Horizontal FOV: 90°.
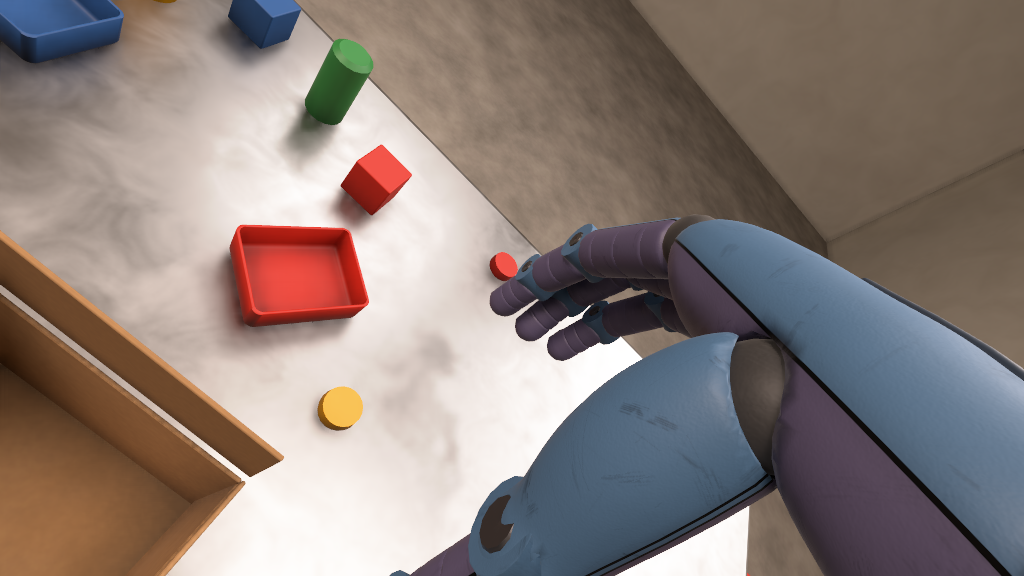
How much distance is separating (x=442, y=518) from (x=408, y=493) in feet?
0.143

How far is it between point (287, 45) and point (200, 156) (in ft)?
0.726

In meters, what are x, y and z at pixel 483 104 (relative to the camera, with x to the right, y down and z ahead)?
(-0.131, -0.842, 2.342)

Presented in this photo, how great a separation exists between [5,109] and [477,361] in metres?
0.481

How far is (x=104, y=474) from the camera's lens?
1.163 ft

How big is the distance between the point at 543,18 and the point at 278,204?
3099mm

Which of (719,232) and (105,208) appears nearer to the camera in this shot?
(719,232)

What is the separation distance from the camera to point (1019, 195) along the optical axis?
146.22 inches

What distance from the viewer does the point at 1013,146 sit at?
402.6 centimetres

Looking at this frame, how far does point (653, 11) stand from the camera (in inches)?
174.06

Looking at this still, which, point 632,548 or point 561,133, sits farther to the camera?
point 561,133

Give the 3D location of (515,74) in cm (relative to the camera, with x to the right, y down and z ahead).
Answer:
(1.8, -110.6, 264.5)

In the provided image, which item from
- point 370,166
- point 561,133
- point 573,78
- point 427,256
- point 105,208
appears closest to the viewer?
point 105,208

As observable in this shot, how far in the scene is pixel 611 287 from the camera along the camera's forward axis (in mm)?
205

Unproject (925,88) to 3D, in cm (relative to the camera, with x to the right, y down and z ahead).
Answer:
(325.8, -157.2, 402.1)

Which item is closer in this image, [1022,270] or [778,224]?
[1022,270]

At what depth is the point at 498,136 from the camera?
2.305 m

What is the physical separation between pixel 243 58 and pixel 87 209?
0.862 ft

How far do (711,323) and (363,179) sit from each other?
1.748 ft

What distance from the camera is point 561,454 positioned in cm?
9.4

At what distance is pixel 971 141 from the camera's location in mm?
4109

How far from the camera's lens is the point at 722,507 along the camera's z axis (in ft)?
0.270

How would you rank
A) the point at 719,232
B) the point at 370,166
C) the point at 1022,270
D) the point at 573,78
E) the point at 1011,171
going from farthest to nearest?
the point at 1011,171
the point at 1022,270
the point at 573,78
the point at 370,166
the point at 719,232
